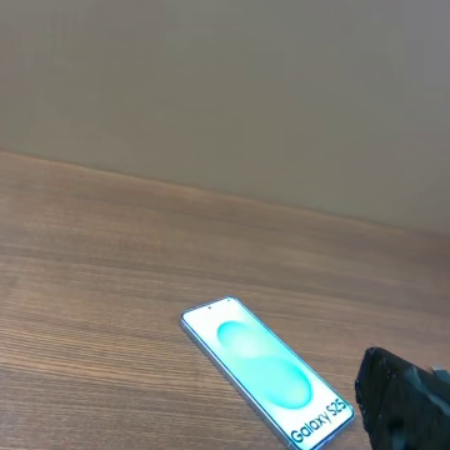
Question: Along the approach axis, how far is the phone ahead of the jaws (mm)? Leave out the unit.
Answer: 152

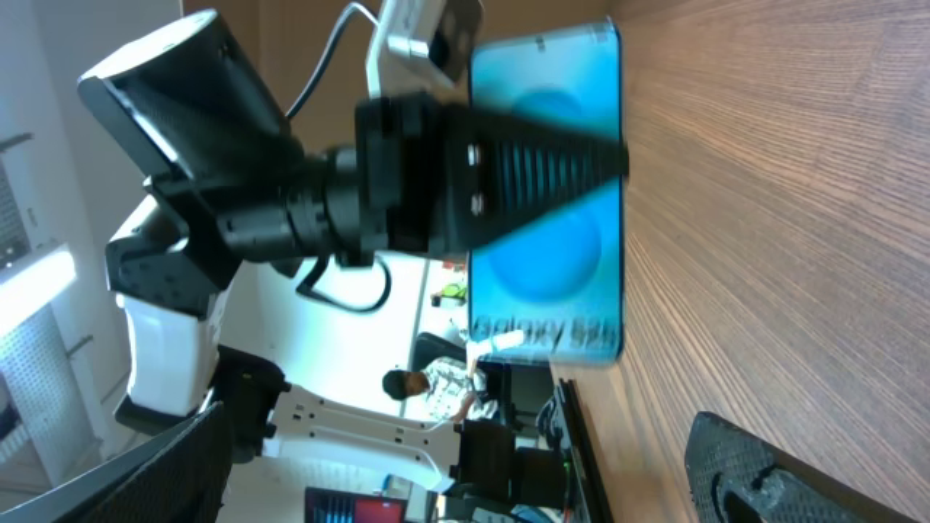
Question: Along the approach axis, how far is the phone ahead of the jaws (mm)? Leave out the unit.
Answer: 148

